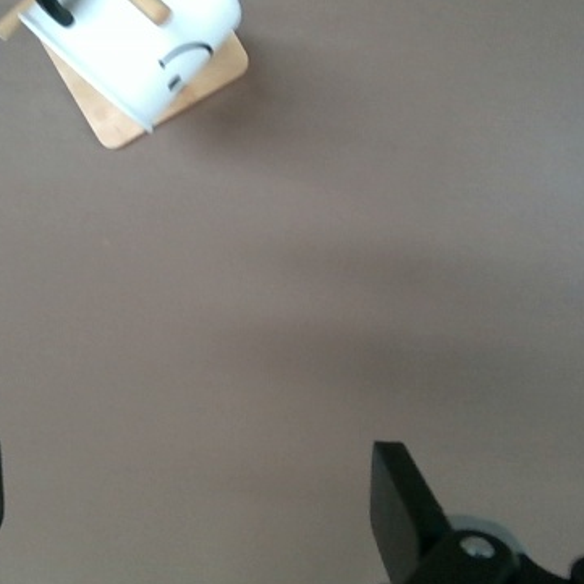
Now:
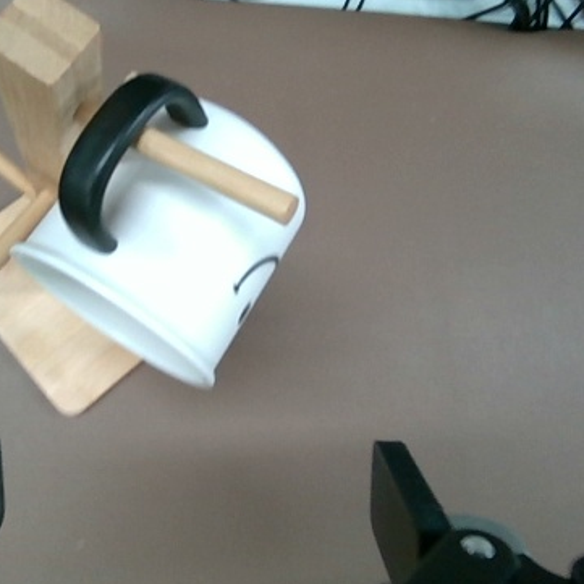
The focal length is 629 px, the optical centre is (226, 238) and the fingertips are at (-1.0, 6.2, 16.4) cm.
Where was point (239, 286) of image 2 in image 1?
[166, 63]
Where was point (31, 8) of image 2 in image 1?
out of view
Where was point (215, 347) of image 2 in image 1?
[150, 107]
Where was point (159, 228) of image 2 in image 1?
[104, 12]
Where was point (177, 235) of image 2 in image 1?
[115, 19]
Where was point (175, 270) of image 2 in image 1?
[113, 45]
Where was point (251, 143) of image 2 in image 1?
out of view
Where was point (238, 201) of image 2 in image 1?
[133, 3]
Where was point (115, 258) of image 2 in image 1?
[73, 31]
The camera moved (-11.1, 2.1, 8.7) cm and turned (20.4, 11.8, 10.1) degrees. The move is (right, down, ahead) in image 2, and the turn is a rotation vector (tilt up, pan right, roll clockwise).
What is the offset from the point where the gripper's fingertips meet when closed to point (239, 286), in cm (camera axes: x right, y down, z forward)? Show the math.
In image 1: (166, 63)
Lens distortion: small
Without the rotation = (166, 63) rotated by (-20.4, -11.8, -10.1) degrees = (23, 314)
Shift in x = 23 - 239 = -216 px
Pixels from centre = 23 - 226 = -203 px
Depth = (focal length × move right - pixels from centre × move ahead) / shift = (629 × (-11.1) - (-203) × 8.7) / (-216) = (-6981.9 - (-1766.1)) / (-216) = -5215.8 / (-216) = 24.1 cm
Right of the camera = (x - centre x) × depth / focal length = (239 - 226) × 24.1 / 629 = 0.5 cm
Down from the camera = (y - centre y) × depth / focal length = (286 - 238) × 24.1 / 629 = 1.8 cm
From the fingertips = (right, down, depth) - fingertips = (0.5, 1.8, 24.1) - (-1.0, 6.2, 16.4) = (1.5, -4.4, 7.7) cm
Between the fingers? no
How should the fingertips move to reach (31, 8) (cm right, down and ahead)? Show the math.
In image 1: out of view, so can't triangulate
Depth ≈ 18.1 cm
Right of the camera = (x - centre x) × depth / focal length = (31 - 226) × 18.1 / 629 = -5.6 cm
Down from the camera = (y - centre y) × depth / focal length = (8 - 238) × 18.1 / 629 = -6.6 cm
From the fingertips = (right, down, depth) - fingertips = (-5.6, -6.6, 18.1) - (-1.0, 6.2, 16.4) = (-4.6, -12.8, 1.7) cm
Between the fingers? no
